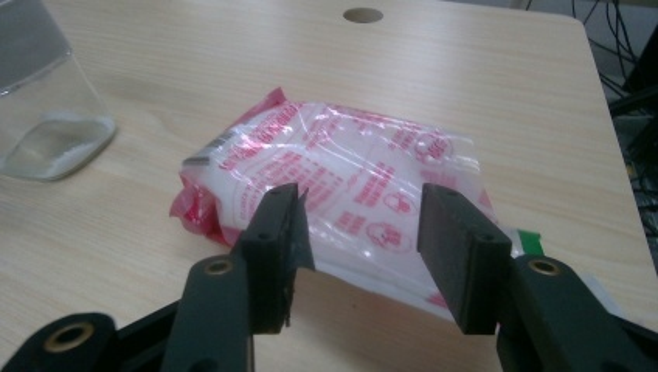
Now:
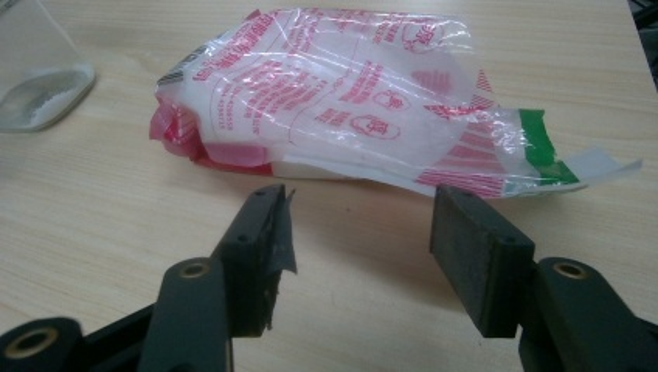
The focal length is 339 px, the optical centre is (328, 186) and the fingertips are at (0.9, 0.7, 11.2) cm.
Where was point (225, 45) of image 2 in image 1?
[251, 133]
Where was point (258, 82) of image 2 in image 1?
[280, 176]
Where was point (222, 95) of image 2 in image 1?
[246, 188]
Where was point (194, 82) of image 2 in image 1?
[220, 170]
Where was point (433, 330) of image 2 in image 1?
out of view
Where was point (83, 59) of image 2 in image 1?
[105, 111]
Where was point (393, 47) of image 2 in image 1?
[407, 155]
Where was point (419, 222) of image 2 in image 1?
[425, 329]
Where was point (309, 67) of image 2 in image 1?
[326, 162]
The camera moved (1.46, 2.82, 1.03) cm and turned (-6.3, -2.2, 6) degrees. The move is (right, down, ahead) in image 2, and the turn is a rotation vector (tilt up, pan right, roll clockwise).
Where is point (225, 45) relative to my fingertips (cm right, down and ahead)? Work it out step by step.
Same point in image 1: (251, 133)
Lens distortion: small
Corrected for the turn = (251, 133) rotated by (6.3, 2.2, -6) degrees = (256, 103)
Parallax in y = 103 - 45 = 58 px
Pixels from centre = 103 - 186 = -83 px
Depth = (focal length * move down - pixels from centre * move ahead) / parallax = (339 * 2.82 - (-83) * 1.03) / 58 = (955.98 - (-85.49)) / 58 = 1041.47 / 58 = 18.0 cm
Right of the camera = (x - centre x) * depth / focal length = (225 - 328) * 18.0 / 339 = -5.5 cm
Down from the camera = (y - centre y) * depth / focal length = (45 - 186) * 18.0 / 339 = -7.5 cm
From the fingertips = (right, down, depth) - fingertips = (-5.5, -7.5, 18.0) - (0.9, 0.7, 11.2) = (-6.4, -8.2, 6.8) cm
If I closed now, would that point be between the fingertips? no
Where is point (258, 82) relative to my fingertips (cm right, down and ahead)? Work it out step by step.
Same point in image 1: (280, 176)
Lens distortion: small
Corrected for the turn = (280, 176) rotated by (6.3, 2.2, -6) degrees = (290, 143)
Parallax in y = 143 - 82 = 61 px
Pixels from centre = 143 - 186 = -43 px
Depth = (focal length * move down - pixels from centre * move ahead) / parallax = (339 * 2.82 - (-43) * 1.03) / 61 = (955.98 - (-44.29)) / 61 = 1000.27 / 61 = 16.4 cm
Right of the camera = (x - centre x) * depth / focal length = (258 - 328) * 16.4 / 339 = -3.4 cm
Down from the camera = (y - centre y) * depth / focal length = (82 - 186) * 16.4 / 339 = -5.0 cm
From the fingertips = (right, down, depth) - fingertips = (-3.4, -5.0, 16.4) - (0.9, 0.7, 11.2) = (-4.3, -5.7, 5.2) cm
If I closed now, would that point be between the fingertips? no
